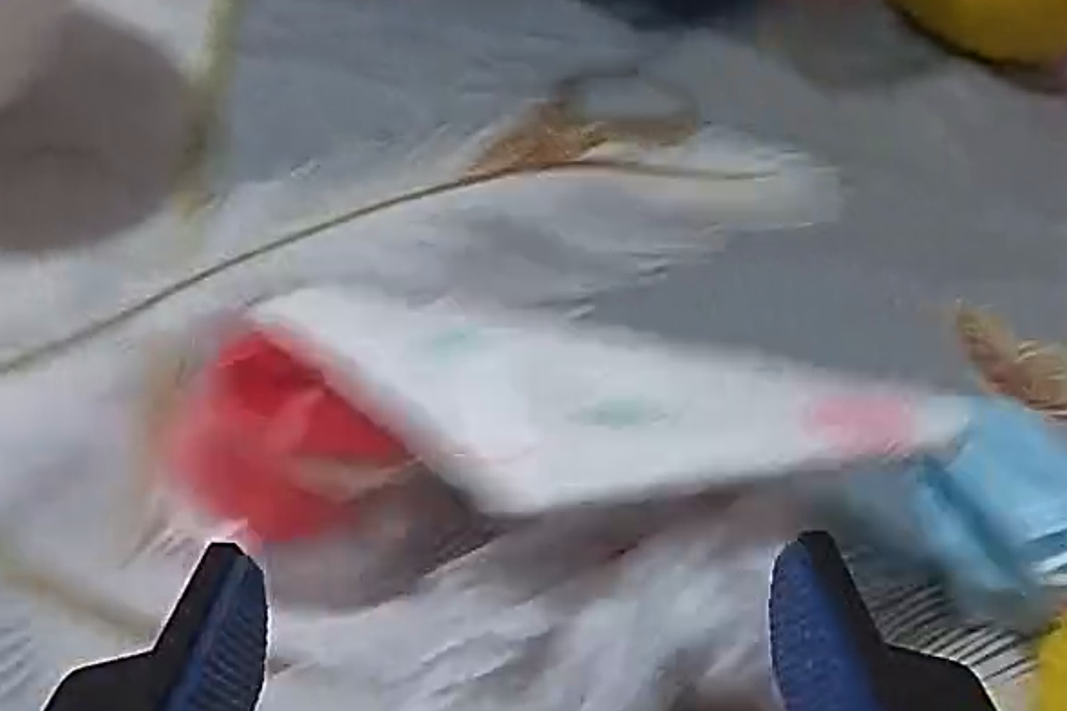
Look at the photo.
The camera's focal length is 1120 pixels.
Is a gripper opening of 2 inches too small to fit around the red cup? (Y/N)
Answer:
N.
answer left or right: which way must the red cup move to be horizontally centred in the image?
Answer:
right
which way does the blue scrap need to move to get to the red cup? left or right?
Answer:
left
